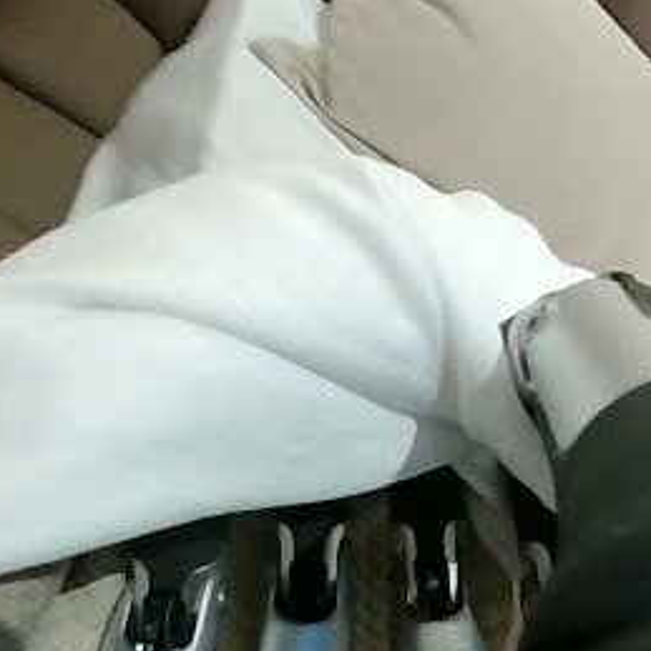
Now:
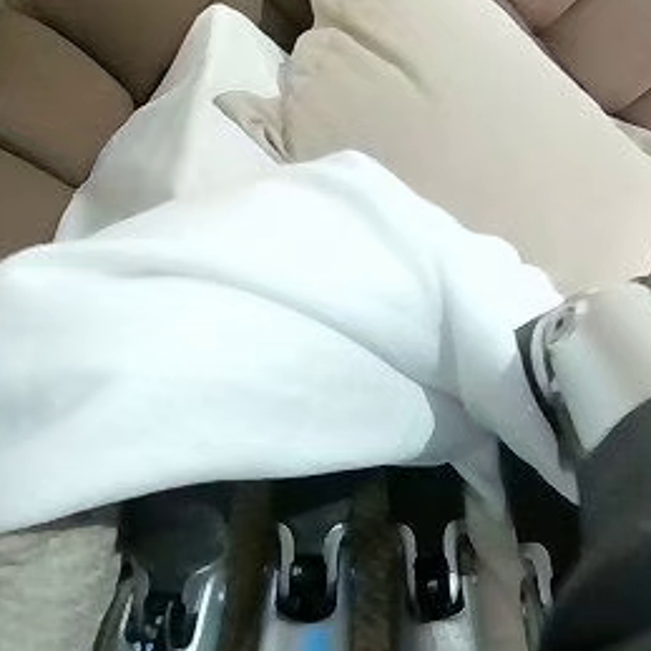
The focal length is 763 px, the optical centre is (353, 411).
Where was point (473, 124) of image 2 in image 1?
[523, 79]
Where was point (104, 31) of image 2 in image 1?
out of view
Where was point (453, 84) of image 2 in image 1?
[503, 35]
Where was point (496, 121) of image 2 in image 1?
[547, 77]
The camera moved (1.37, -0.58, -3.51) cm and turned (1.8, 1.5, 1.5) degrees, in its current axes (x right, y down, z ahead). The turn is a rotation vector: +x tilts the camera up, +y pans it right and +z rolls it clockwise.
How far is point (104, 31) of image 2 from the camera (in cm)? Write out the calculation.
Same point in image 1: out of view, so can't triangulate
Depth by eye ≈ 90.6 cm
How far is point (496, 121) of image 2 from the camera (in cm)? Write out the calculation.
Same point in image 1: (547, 77)
Lens distortion: small
With the camera's turn undone = (547, 77) rotated by (-1.8, -1.5, -1.5) degrees = (515, 103)
Disparity in x = 515 - 496 = 19 px
Pixels from centre = 515 - 353 = 162 px
Depth = (focal length × move right - pixels from centre × move ahead) / disparity = (763 × 1.37 - 162 × (-3.51)) / 19 = (1045.31 - (-568.62)) / 19 = 1613.93 / 19 = 84.9 cm
